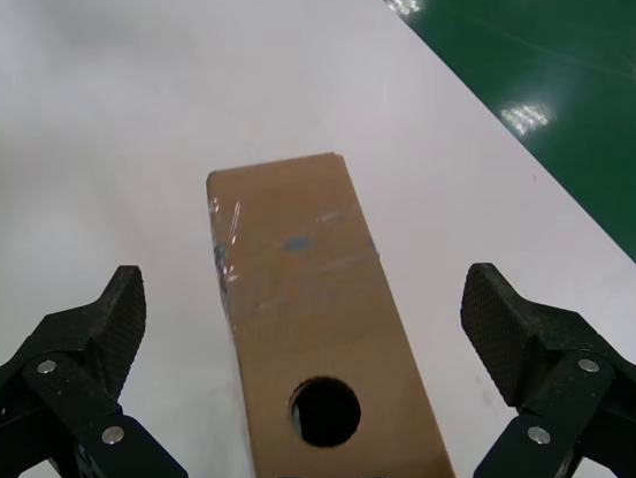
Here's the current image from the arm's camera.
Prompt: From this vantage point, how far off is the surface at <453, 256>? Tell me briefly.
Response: Maybe 41.8cm.

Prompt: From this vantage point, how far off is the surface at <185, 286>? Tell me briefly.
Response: Maybe 39.9cm.

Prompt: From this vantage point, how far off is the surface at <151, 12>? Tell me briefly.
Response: Maybe 57.4cm.

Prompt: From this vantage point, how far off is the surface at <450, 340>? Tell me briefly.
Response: Maybe 38.2cm.

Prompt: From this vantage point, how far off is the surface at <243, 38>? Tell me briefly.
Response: Maybe 55.1cm.

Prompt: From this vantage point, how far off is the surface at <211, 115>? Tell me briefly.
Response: Maybe 49.2cm.

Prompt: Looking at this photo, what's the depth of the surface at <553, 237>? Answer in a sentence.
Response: That's 42.8cm.

